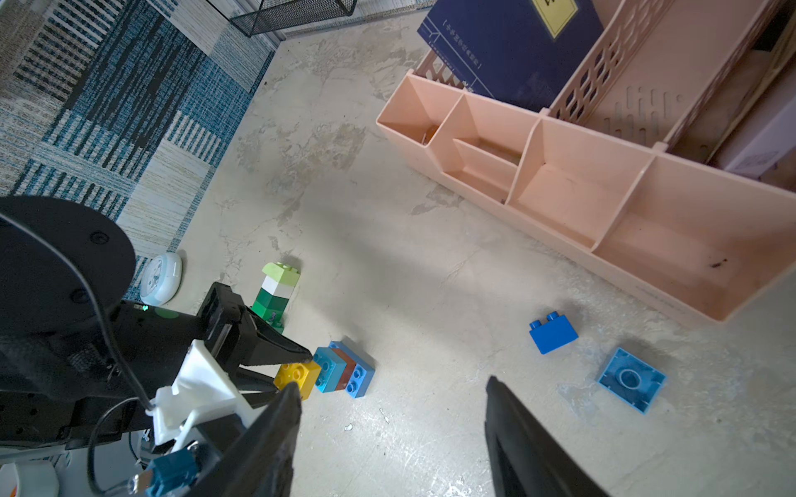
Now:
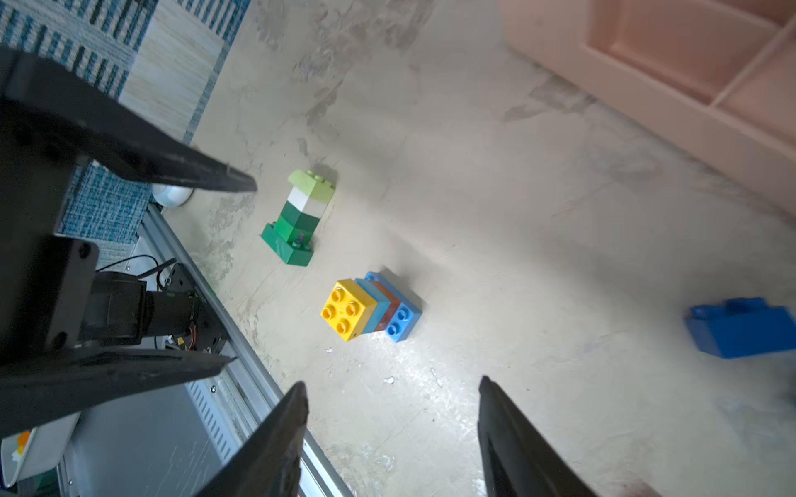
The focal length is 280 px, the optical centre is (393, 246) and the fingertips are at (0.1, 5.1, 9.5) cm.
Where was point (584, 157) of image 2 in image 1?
[462, 234]
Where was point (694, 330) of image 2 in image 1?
[534, 340]
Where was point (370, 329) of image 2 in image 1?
[332, 388]
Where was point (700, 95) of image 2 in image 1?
[500, 199]
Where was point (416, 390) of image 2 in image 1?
[369, 430]
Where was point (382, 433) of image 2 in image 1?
[345, 478]
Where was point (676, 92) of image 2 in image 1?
[488, 197]
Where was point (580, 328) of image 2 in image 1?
[474, 353]
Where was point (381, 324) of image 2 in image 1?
[341, 383]
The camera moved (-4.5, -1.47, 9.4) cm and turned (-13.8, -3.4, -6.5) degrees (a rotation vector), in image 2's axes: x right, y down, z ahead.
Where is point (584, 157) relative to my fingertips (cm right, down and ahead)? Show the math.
Same point in image 1: (462, 234)
Lens distortion: small
With the camera's turn undone = (462, 234) rotated by (13.8, 3.4, 6.5) degrees = (488, 173)
Parallax in x = 488 - 584 = -96 px
Pixels from centre = 488 - 393 = 95 px
Depth = (focal length * move right - pixels from centre * move ahead) / parallax = (280 * (-4.5) - 95 * 9.4) / (-96) = (-1260 - 893) / (-96) = -2153 / (-96) = 22.4 cm
Right of the camera ≈ 15.3 cm
Down from the camera ≈ -6.6 cm
Offset = (right, down, depth) - fingertips = (15.3, -6.6, 22.4) - (0.1, 5.1, 9.5) = (15.2, -11.7, 12.9) cm
Between the fingers? no
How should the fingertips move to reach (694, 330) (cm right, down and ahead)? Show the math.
Same point in image 1: (534, 340)
Lens distortion: small
With the camera's turn undone = (534, 340) rotated by (13.8, 3.4, 6.5) degrees = (539, 287)
Parallax in x = 539 - 694 = -155 px
Pixels from centre = 539 - 393 = 146 px
Depth = (focal length * move right - pixels from centre * move ahead) / parallax = (280 * (-4.5) - 146 * 9.4) / (-155) = (-1260 - 1372.4) / (-155) = -2632.4 / (-155) = 17.0 cm
Right of the camera ≈ 18.3 cm
Down from the camera ≈ 4.8 cm
Offset = (right, down, depth) - fingertips = (18.3, 4.8, 17.0) - (0.1, 5.1, 9.5) = (18.2, -0.3, 7.5) cm
Between the fingers? no
